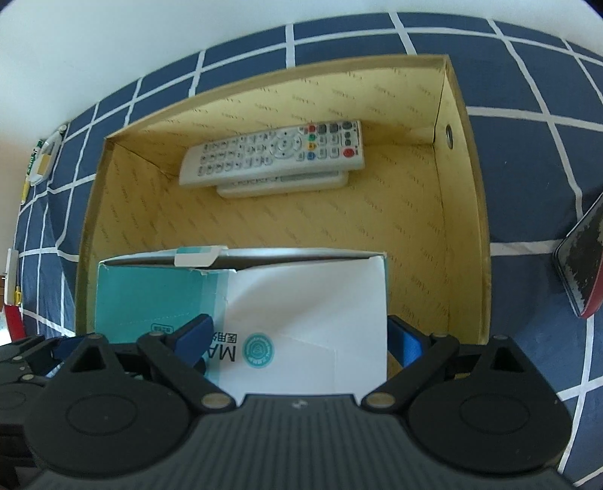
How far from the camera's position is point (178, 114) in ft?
0.674

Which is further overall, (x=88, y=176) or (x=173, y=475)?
(x=88, y=176)

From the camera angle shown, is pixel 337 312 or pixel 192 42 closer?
pixel 337 312

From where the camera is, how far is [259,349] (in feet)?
0.422

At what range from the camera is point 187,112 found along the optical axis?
0.205m

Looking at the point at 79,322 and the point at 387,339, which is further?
the point at 79,322

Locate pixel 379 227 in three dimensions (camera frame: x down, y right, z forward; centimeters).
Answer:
(-2.1, 7.1, 23.4)

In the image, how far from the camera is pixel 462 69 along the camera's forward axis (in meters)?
0.235

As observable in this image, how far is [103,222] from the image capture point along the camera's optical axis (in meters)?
0.227

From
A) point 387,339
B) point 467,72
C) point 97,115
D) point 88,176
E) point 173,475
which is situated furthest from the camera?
point 97,115

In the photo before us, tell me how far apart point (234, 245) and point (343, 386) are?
192 mm

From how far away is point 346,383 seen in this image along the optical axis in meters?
0.113

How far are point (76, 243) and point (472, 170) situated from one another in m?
0.549

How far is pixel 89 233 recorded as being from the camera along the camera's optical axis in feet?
0.690

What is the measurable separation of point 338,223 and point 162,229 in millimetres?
210

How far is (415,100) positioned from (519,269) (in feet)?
0.562

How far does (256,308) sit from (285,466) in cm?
9.9

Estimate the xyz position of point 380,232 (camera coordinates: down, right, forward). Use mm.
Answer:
(-17, 71, 233)

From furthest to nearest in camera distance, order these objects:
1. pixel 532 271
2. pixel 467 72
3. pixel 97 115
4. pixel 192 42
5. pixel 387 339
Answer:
pixel 97 115
pixel 192 42
pixel 467 72
pixel 532 271
pixel 387 339

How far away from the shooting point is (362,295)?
12.1 centimetres

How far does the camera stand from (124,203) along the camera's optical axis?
254mm

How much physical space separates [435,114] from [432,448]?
23.2 cm

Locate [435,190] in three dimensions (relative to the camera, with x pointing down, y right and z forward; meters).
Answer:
(-0.056, 0.124, 0.226)
